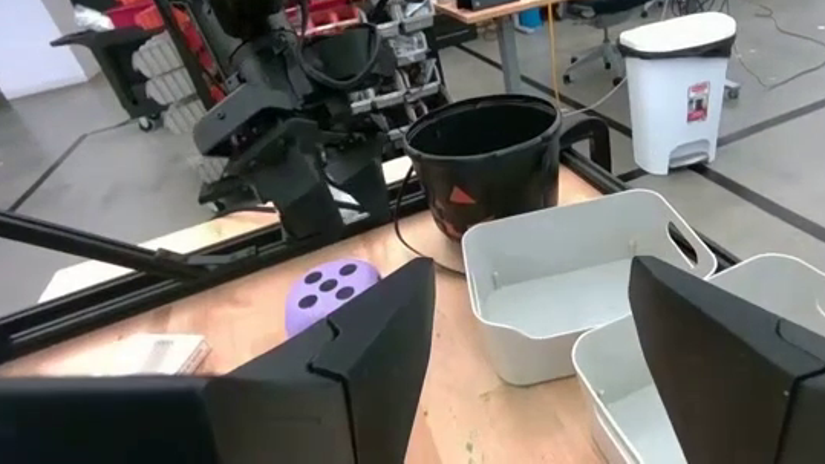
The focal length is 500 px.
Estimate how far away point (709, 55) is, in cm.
193.1
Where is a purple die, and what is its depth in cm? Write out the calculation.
Position in the image: (335, 281)
Edge pixels: (284, 315), (365, 261)
Size in pixels = √((365 − 284)² + (315 − 261)²) = 97 px
Real size ≈ 8.2 cm
Distance = focal length × real size / size in pixels = 500 × 8.2 / 97 = 42.3 cm
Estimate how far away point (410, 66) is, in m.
2.247
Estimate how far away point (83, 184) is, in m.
3.159
